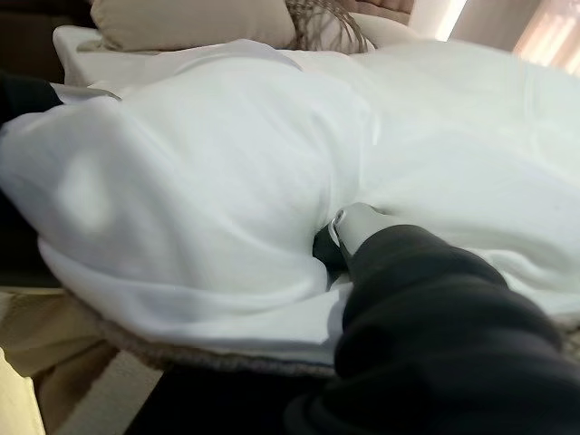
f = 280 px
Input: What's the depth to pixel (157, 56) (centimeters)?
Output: 65.1
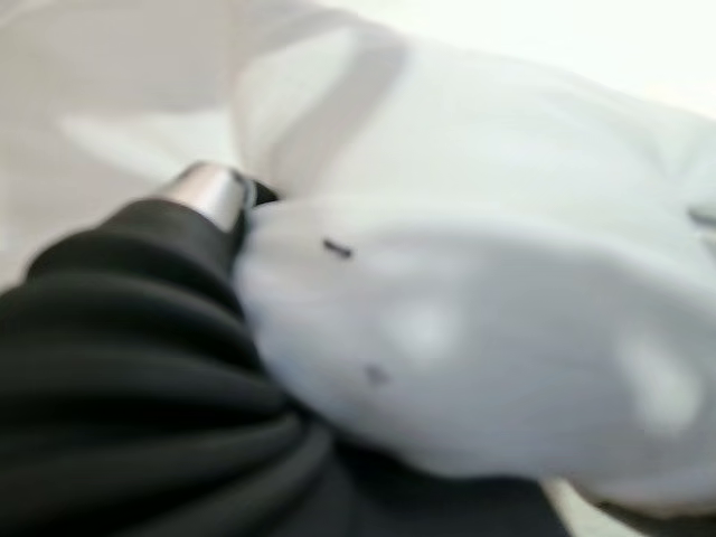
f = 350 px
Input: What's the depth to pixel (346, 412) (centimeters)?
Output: 7.5
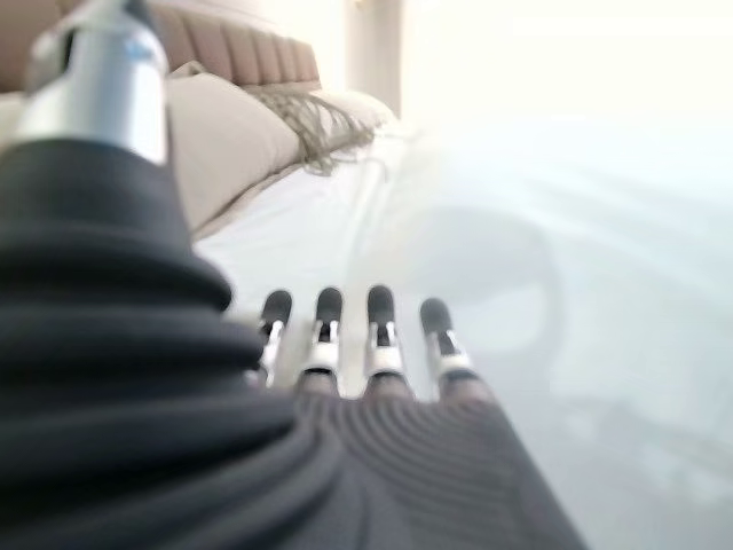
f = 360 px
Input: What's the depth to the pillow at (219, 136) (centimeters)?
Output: 69.5
